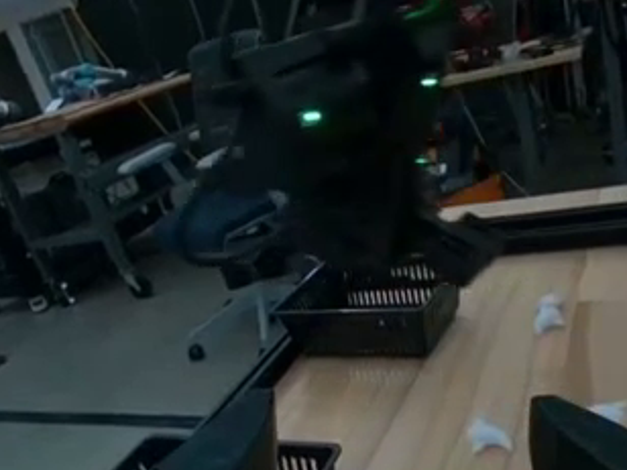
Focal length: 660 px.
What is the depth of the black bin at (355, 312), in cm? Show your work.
Physical size ≈ 16.1 cm
Edges: (277, 311), (457, 311)
Apparent size = 457 - 277 = 180 px
Depth = focal length · physical size / apparent size = 660 · 16.1 / 180 = 59.0 cm
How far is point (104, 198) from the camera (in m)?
3.463
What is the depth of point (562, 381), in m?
0.481
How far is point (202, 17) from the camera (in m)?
4.607
